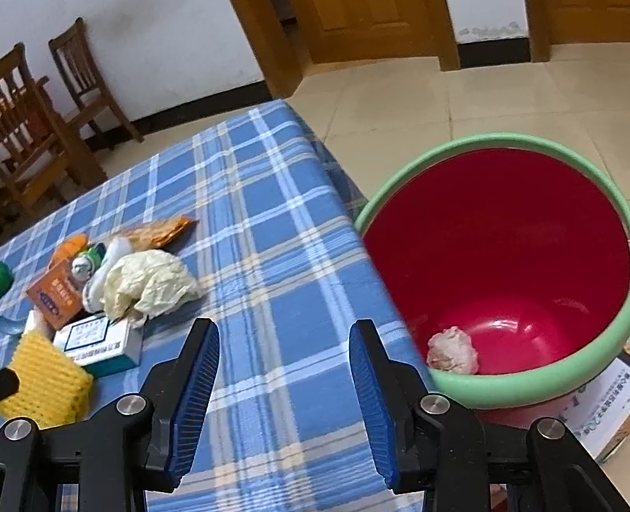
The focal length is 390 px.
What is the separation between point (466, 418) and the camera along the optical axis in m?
0.076

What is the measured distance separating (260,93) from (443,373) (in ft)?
6.684

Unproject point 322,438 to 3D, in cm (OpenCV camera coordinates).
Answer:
(0.5, 9.0, 18.1)

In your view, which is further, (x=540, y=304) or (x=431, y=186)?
(x=540, y=304)

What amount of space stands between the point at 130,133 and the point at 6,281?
83.94 inches

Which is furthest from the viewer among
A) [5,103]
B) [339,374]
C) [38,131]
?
[38,131]

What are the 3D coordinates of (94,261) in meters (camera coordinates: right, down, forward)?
(-0.172, 0.007, 0.276)

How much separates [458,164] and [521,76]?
57.29 inches

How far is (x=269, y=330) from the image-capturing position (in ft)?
0.791

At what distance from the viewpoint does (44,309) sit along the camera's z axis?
0.273 m

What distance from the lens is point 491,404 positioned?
0.620ft

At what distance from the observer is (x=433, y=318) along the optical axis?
468 mm

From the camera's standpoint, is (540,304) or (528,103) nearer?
(540,304)

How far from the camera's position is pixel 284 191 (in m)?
0.342

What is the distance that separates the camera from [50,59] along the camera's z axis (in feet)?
6.431

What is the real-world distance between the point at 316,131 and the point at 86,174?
3.566 ft

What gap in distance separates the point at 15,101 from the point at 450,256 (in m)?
1.621

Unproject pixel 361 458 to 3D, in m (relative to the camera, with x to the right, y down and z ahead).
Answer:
(0.023, 0.095, 0.168)

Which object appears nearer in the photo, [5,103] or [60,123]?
[5,103]

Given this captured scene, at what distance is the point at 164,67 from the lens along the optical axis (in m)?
1.945

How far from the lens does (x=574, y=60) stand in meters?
1.361

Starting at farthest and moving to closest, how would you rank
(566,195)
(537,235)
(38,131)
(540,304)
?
(38,131) > (540,304) > (537,235) > (566,195)

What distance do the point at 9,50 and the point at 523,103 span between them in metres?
3.199
